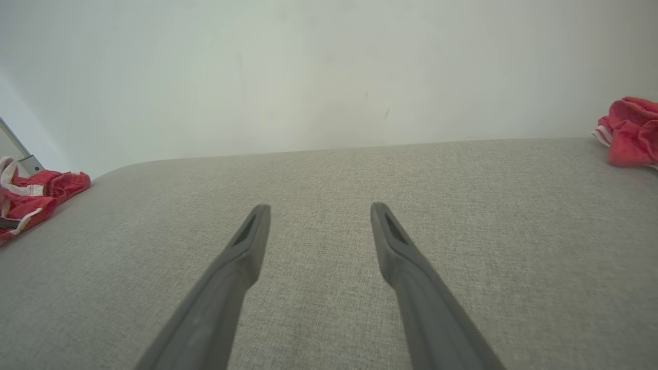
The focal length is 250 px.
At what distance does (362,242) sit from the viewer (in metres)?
0.172

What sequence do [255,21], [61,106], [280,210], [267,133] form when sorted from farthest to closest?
1. [61,106]
2. [267,133]
3. [255,21]
4. [280,210]

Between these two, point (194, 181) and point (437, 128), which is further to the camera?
point (437, 128)

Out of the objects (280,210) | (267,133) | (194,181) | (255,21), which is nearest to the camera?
(280,210)

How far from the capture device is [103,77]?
0.586 meters

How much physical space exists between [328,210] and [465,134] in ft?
1.128

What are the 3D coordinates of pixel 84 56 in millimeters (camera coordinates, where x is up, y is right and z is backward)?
(361, -607, -568)

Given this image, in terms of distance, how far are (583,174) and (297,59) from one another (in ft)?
1.412

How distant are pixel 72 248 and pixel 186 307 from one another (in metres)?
0.292

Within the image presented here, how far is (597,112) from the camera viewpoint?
1.165 ft

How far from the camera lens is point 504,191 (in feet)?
0.631

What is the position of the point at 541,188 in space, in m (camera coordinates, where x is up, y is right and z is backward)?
(0.012, 0.160, -0.187)

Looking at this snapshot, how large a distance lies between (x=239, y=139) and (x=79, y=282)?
430 mm

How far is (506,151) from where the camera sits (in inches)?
10.05

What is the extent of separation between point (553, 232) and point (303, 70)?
43.8cm

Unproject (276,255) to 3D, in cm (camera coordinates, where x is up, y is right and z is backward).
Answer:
(-3.7, -3.9, -17.7)

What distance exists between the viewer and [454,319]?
0.061 meters

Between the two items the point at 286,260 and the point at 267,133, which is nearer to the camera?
the point at 286,260

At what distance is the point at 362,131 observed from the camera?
479 mm

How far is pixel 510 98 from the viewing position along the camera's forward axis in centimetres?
38.2

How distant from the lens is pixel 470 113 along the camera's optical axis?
1.344 ft

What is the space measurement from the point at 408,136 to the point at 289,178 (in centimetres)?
27.9

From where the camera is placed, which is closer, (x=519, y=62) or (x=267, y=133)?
(x=519, y=62)
